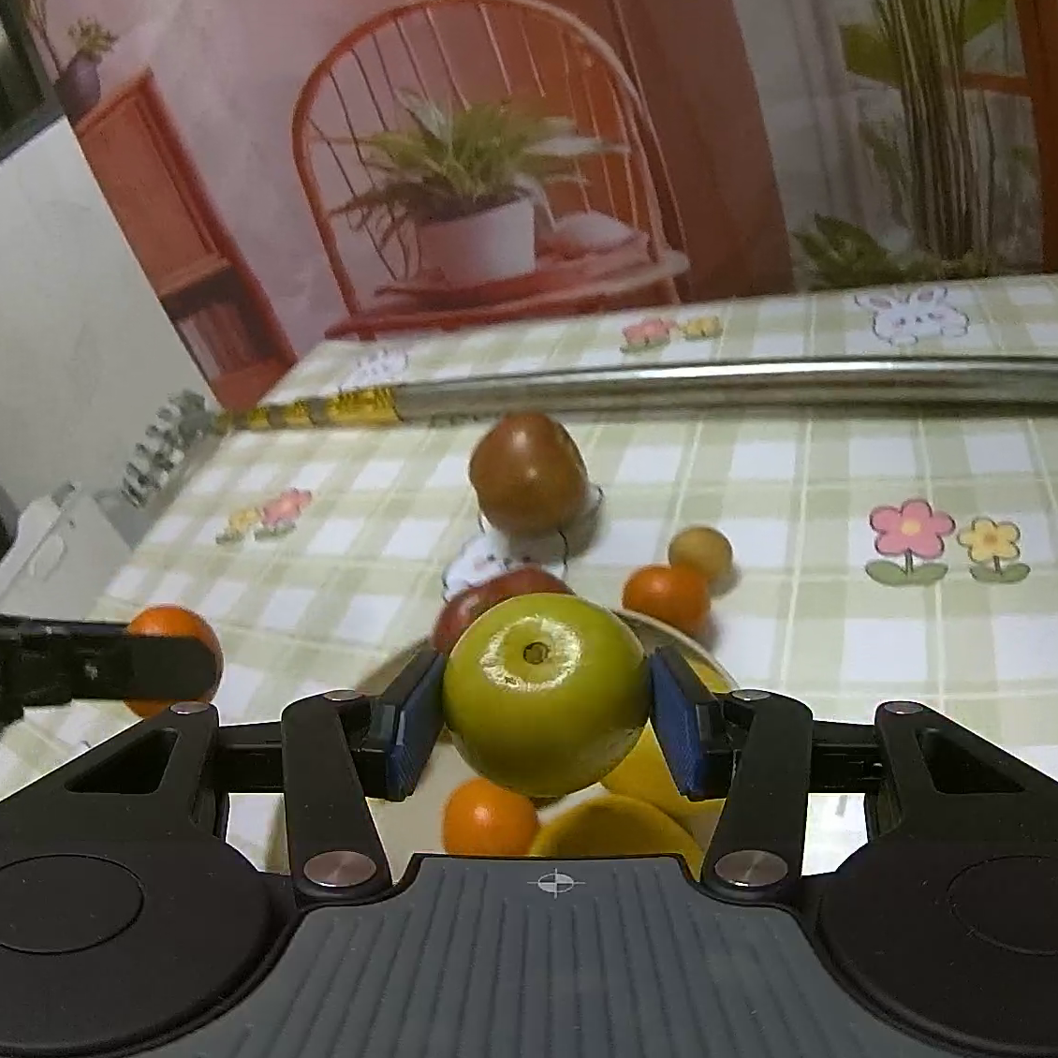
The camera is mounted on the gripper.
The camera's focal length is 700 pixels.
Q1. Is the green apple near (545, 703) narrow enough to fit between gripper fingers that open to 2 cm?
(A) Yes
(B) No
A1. (B)

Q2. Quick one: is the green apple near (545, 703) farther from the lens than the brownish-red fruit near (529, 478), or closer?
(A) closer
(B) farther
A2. (A)

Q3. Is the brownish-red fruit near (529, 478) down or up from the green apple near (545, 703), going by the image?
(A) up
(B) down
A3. (A)

